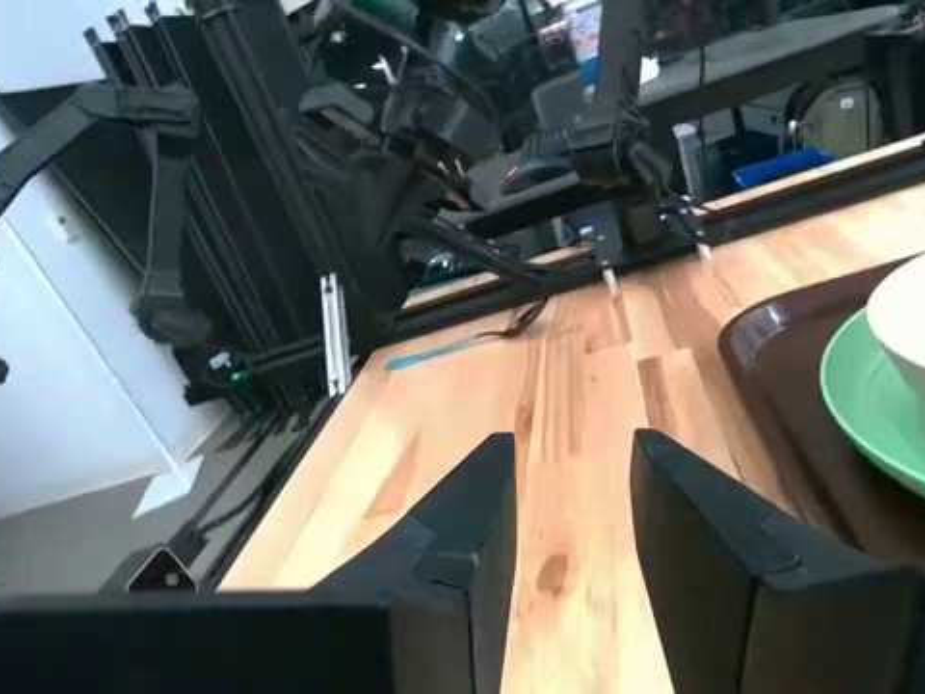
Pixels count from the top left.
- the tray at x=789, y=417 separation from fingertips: 32 centimetres
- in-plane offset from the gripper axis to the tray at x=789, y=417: 16 centimetres to the right, 12 centimetres down
